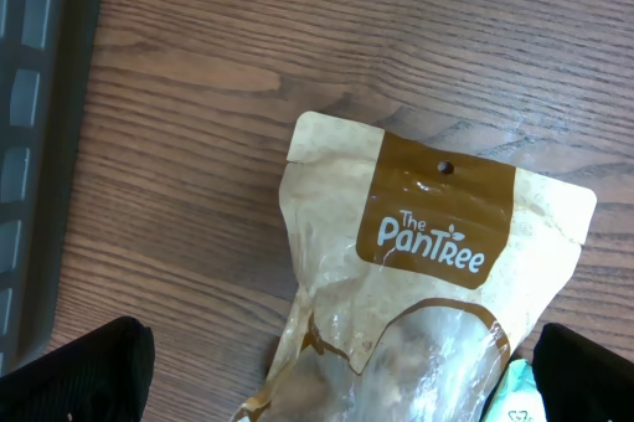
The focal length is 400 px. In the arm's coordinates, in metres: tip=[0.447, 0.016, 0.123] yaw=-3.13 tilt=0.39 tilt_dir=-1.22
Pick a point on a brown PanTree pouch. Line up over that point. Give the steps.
Brown PanTree pouch: pixel (438, 235)
Going straight down, the gripper lands at: (363, 257)
Gap right in the picture ≈ 0.033 m
Gap up in the picture ≈ 0.011 m
Picture right, in the arm's axes = (cos(yaw), sin(yaw)) = (cos(-3.13), sin(-3.13)) = (-1.000, -0.012)
Picture up, in the arm's axes = (-sin(yaw), cos(yaw)) = (0.012, -1.000)
Move = gap right × picture right + gap up × picture up = 0.033 × (-1.000, -0.012) + 0.011 × (0.012, -1.000) = (-0.033, -0.011) m
Goal = tip + move = (0.447, 0.016) + (-0.033, -0.011) = (0.414, 0.005) m
Length of the move = √((-0.033)² + (-0.011)²) = 0.035 m
Lined up already (within 0.02 m)? 0.035 ≥ 0.02, so no
